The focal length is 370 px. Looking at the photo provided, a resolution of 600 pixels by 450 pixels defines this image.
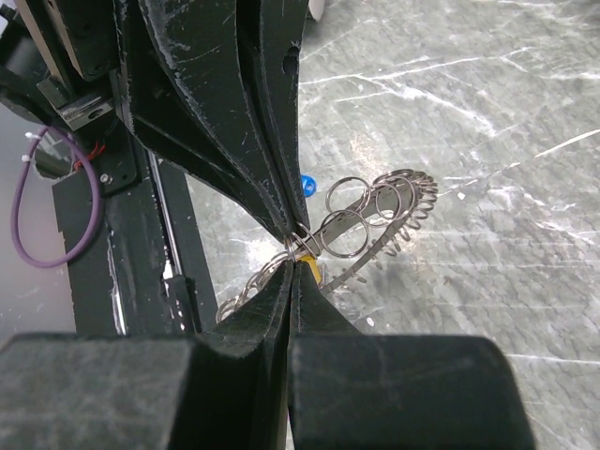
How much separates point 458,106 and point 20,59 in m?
0.406

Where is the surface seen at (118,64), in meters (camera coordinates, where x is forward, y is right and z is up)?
(0.103, -0.053, 0.045)

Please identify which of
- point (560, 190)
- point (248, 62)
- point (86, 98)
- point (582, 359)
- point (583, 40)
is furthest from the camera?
point (583, 40)

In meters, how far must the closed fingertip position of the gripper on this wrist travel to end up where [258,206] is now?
0.030

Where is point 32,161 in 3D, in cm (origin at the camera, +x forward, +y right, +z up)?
(46.3, -34.9, 7.8)

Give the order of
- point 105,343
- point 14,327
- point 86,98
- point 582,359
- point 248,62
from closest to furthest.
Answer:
point 105,343 → point 248,62 → point 86,98 → point 582,359 → point 14,327

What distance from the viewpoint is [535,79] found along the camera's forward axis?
356 mm

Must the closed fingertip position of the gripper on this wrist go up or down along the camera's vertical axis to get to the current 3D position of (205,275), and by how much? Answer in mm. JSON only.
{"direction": "down", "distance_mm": 34}

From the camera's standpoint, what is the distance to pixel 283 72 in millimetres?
112

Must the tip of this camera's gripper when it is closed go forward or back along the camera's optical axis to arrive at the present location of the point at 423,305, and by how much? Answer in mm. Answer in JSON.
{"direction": "forward", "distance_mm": 171}

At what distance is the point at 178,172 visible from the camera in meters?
0.419

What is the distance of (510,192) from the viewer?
1.086 ft

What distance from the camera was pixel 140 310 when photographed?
37.5 cm

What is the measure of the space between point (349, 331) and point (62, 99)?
0.405 ft

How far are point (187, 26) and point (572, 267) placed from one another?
0.343 meters

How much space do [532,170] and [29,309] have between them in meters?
0.537

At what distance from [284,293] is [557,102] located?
1.203 feet

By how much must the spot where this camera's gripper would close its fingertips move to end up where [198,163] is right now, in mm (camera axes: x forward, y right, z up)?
(3, -40, 43)

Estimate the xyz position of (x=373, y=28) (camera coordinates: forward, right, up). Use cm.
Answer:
(41.5, 7.5, 22.1)

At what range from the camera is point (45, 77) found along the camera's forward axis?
33.2 centimetres

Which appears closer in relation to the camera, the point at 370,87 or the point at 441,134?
the point at 441,134

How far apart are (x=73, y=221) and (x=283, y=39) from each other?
416 millimetres

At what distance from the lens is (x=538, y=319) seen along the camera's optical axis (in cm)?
29.8

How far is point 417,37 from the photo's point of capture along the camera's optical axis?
0.399 meters

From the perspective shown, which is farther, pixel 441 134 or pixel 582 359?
pixel 441 134

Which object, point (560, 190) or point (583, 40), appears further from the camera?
point (583, 40)

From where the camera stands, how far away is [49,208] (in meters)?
0.437
